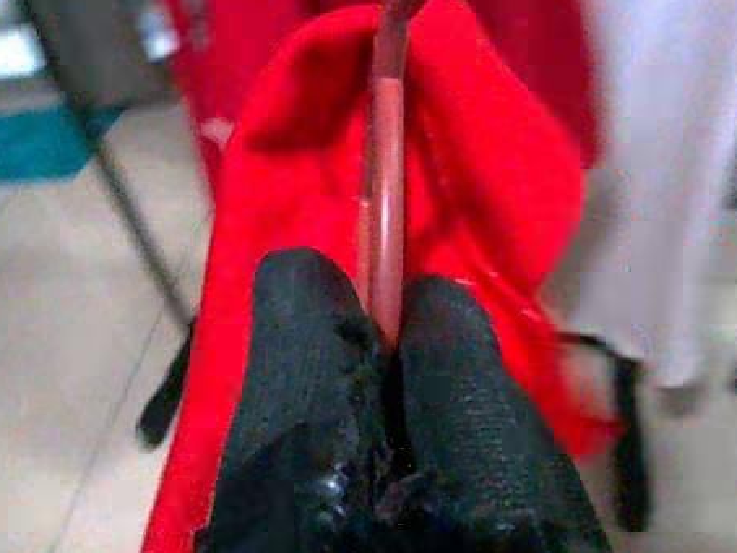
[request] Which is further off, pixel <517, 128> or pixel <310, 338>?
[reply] pixel <517, 128>
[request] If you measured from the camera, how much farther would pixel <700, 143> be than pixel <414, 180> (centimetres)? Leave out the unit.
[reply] 37.3
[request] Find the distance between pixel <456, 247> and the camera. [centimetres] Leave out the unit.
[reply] 12.5
